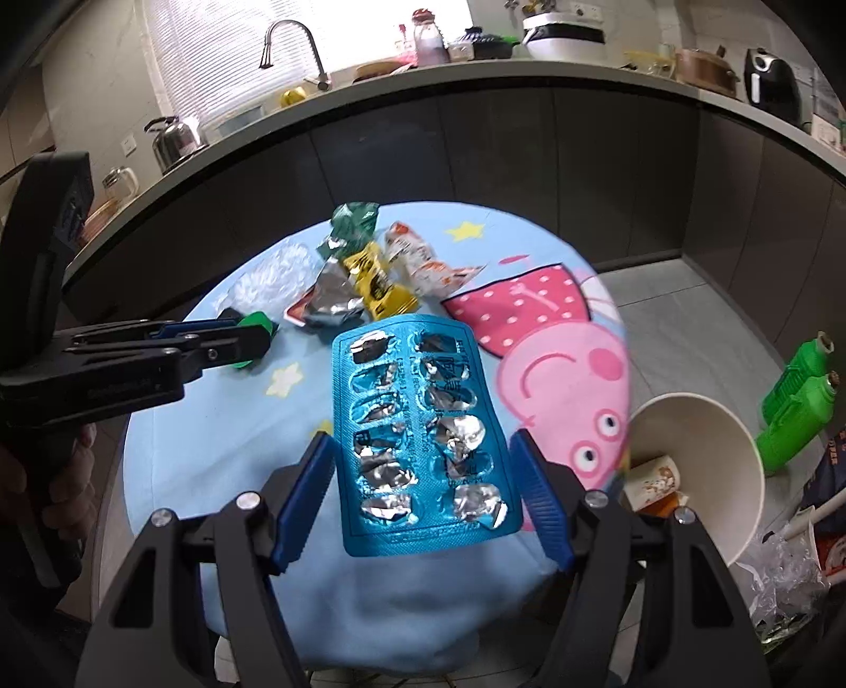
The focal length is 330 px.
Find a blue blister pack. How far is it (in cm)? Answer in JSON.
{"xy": [424, 471], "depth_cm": 10.6}
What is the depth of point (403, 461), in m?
0.110
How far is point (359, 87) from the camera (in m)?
0.601
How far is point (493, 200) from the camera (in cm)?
88.5
